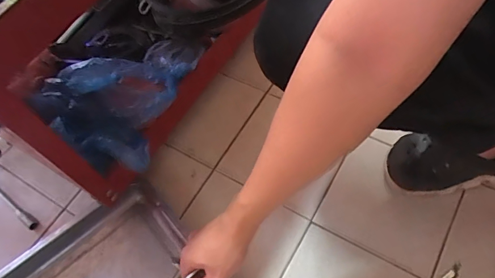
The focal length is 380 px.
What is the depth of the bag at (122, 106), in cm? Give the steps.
Edge pixels: (27, 100), (204, 42)
Actual size ≈ 30.7 cm
Size in the image = sqrt((204 - 27)^2 + (100 - 42)^2) = 186 px
Distance from the camera = focal length * actual size / size in the image = 380 * 30.7 / 186 = 62.7 cm
